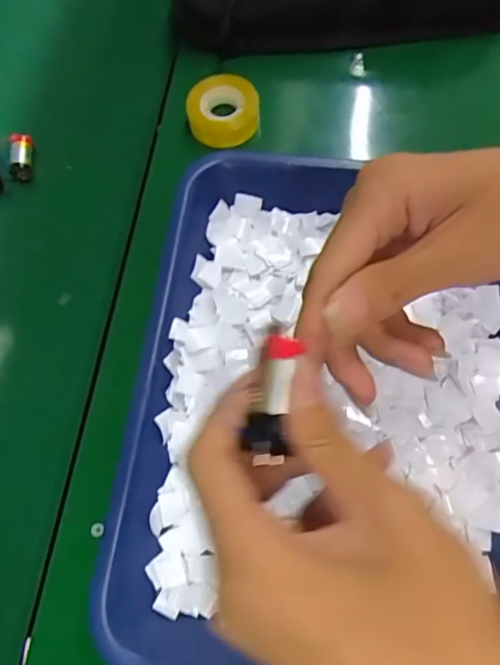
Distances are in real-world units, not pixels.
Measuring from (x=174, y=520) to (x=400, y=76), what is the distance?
1.406 feet

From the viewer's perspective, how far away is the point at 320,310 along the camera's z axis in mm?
186

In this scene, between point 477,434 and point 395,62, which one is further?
point 395,62

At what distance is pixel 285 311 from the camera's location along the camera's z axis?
0.319 m

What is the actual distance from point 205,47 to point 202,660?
18.82 inches

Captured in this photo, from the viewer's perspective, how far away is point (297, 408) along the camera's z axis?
0.168m

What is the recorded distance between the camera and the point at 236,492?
5.79 inches

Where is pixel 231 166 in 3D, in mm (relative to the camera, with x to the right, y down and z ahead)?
(-14, -123, 362)

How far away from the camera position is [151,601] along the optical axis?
0.273 metres

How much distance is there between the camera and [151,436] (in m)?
0.294

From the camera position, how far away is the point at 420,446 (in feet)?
0.982

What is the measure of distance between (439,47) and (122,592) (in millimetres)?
500

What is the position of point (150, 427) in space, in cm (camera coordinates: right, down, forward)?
(-6.1, 5.9, 29.4)

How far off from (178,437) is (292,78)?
357 millimetres

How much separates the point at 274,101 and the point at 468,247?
37.5 cm

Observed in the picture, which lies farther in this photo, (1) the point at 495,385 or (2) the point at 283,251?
(2) the point at 283,251

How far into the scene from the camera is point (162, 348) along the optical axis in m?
0.308

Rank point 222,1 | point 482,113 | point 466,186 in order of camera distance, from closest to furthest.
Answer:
point 466,186 < point 222,1 < point 482,113

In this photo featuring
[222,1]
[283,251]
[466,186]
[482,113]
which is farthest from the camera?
[482,113]

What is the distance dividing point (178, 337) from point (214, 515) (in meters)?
0.185

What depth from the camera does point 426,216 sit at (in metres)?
0.188

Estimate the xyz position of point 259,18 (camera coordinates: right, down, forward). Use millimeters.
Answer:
(8, -263, 414)
